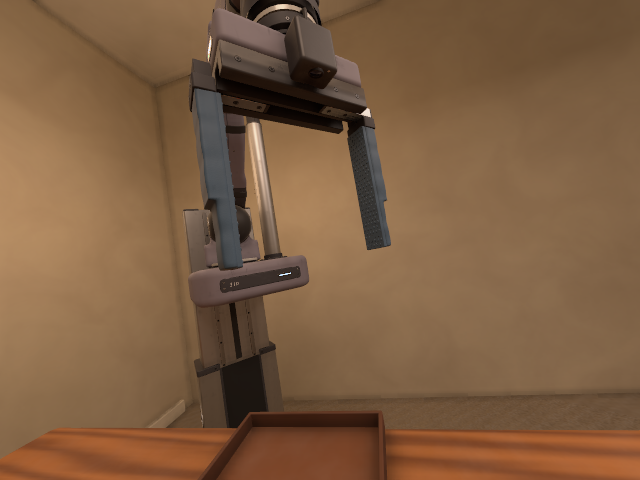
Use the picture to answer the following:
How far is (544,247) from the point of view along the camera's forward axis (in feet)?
4.642

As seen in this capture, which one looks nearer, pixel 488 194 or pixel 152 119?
pixel 488 194

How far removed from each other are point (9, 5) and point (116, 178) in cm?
93.2

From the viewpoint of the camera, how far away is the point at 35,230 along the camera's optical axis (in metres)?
1.213

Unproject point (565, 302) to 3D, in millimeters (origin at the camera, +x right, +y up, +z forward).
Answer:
(1418, -361, 1384)

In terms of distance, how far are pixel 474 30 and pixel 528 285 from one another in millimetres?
1636

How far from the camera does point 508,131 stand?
4.837ft

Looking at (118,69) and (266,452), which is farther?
(118,69)

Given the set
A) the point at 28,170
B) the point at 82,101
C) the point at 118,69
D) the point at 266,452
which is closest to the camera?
the point at 266,452

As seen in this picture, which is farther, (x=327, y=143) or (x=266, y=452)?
(x=327, y=143)

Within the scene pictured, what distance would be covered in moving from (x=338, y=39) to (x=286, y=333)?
7.155ft

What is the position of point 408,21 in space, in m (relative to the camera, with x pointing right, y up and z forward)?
(0.602, 1.486, 1.630)

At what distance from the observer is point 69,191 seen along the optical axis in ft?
4.526

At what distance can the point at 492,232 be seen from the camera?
4.853 feet

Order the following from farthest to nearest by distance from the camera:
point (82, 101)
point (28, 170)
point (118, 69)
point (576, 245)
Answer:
point (118, 69), point (82, 101), point (576, 245), point (28, 170)

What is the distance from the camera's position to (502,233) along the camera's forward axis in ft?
4.812

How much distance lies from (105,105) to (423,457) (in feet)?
8.004

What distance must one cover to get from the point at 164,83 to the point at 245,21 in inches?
102.84

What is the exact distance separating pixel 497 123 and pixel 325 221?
4.066 ft

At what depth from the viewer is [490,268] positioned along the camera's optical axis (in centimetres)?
147.6

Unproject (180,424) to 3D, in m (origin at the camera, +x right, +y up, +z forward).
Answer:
(-0.976, -1.291, 1.676)

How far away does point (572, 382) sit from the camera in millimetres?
1366

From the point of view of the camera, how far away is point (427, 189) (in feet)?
5.160
